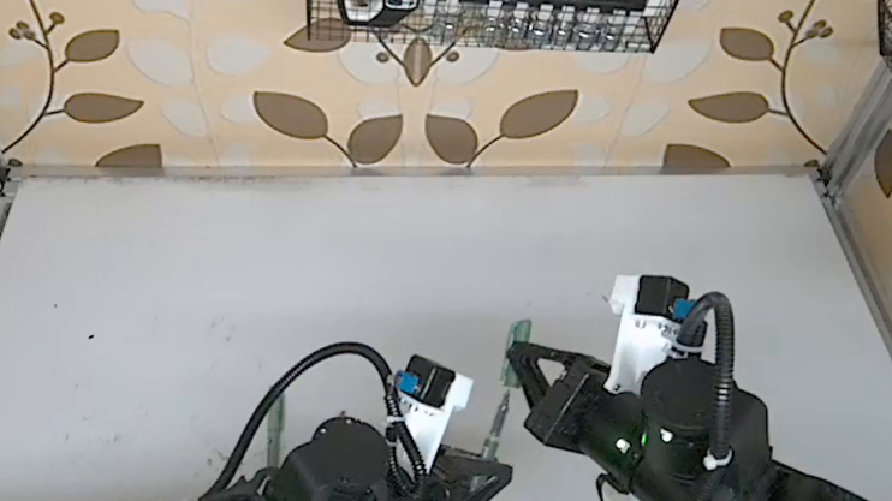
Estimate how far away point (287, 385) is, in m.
0.733
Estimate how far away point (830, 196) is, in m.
1.230
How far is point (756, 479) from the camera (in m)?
0.548
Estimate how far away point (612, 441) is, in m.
0.614
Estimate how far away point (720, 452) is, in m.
0.506
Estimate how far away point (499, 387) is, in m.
0.725
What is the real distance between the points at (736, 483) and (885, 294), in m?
0.790
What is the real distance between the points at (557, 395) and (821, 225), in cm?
70.7
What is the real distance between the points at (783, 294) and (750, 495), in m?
0.623
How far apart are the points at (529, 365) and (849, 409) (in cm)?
49.8
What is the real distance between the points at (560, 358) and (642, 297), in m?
0.076
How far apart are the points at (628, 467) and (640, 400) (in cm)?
9.6
